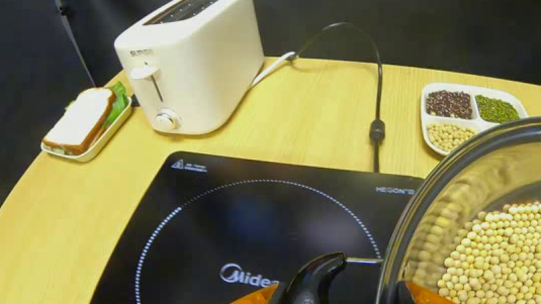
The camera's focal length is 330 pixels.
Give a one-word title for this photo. Kitchen
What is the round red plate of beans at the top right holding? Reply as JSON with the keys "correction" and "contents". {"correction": "The dish is white and roughly square with compartments, not round and red.", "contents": "dark red beans, green beans and pale yellow beans"}
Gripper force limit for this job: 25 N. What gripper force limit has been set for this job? 25 N
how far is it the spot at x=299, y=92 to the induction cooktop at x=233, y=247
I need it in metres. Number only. 0.295
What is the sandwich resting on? A small white dish
